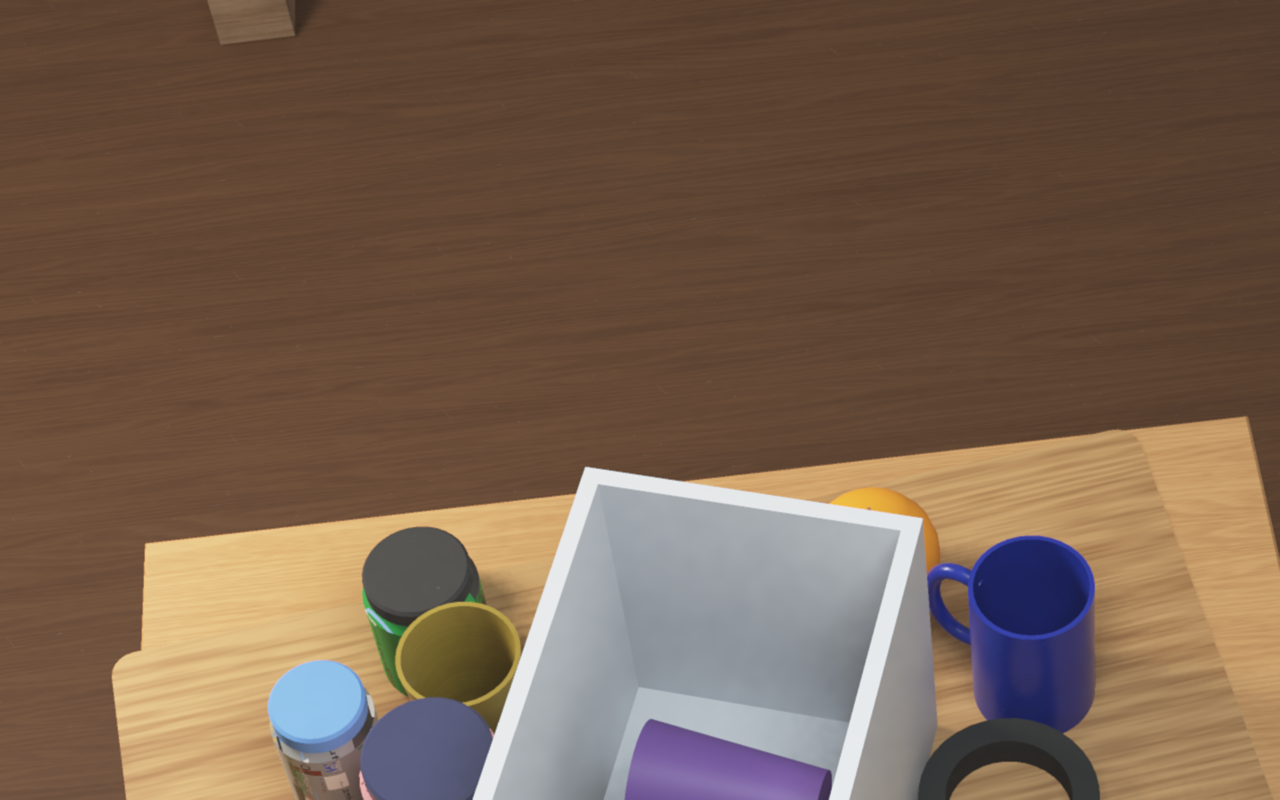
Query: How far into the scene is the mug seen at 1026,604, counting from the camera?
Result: About 2.05 meters.
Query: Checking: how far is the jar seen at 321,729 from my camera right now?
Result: About 1.98 meters.
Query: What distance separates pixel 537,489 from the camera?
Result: About 3.22 meters.
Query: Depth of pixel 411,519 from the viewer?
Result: About 2.19 meters.
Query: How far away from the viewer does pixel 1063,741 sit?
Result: About 2.00 meters.
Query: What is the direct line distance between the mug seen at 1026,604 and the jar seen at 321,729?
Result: About 0.44 meters.
